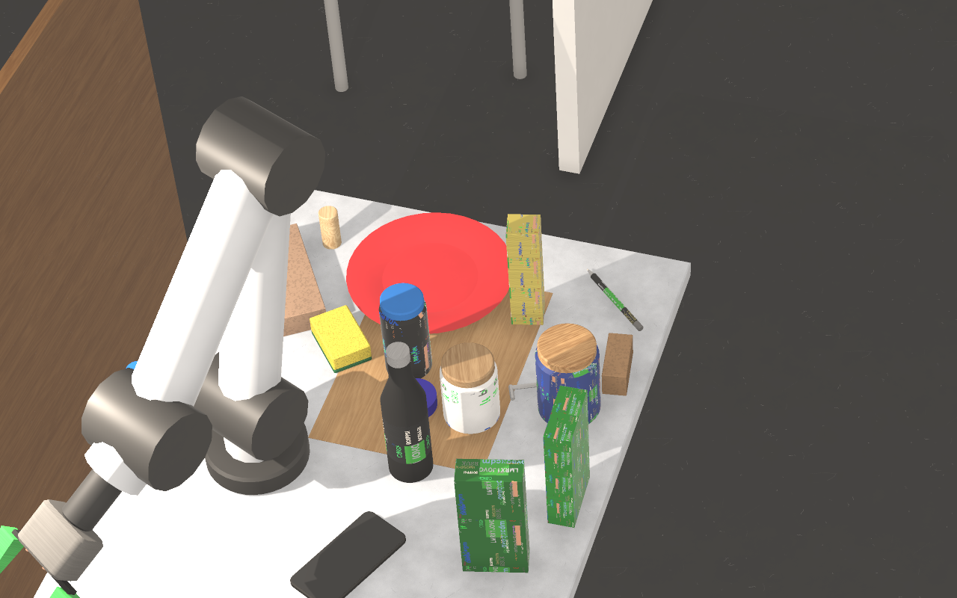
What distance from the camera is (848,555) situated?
4201 millimetres

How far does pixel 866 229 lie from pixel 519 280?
159.1 centimetres

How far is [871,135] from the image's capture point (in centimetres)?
492.2

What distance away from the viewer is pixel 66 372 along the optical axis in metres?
3.45

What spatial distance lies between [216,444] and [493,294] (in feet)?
1.52

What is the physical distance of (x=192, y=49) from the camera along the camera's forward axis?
205.49 inches

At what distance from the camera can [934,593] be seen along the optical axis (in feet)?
13.57

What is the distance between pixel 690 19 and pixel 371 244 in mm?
1890

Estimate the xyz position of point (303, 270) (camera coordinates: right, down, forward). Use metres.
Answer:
(-0.249, -0.040, 3.430)

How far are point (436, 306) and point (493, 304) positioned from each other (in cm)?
8.4

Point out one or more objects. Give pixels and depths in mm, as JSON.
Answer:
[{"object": "jar", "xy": [567, 366], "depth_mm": 3156}, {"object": "bottle", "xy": [405, 418], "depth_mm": 3106}]

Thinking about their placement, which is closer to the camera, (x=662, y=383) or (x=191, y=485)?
(x=191, y=485)

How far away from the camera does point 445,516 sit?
10.369ft

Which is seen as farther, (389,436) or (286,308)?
(286,308)

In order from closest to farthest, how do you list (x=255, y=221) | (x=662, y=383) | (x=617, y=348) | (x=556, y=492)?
(x=255, y=221), (x=556, y=492), (x=617, y=348), (x=662, y=383)

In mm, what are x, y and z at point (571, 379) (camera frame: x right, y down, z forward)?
(123, 106, 3168)

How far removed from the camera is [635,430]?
4421 millimetres

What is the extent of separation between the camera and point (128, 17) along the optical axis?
11.219ft
